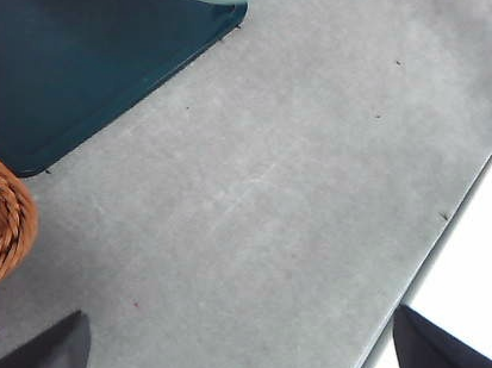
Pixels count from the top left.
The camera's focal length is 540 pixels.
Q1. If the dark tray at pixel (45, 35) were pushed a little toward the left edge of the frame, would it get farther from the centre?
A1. yes

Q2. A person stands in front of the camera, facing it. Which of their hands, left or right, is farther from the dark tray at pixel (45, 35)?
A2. left

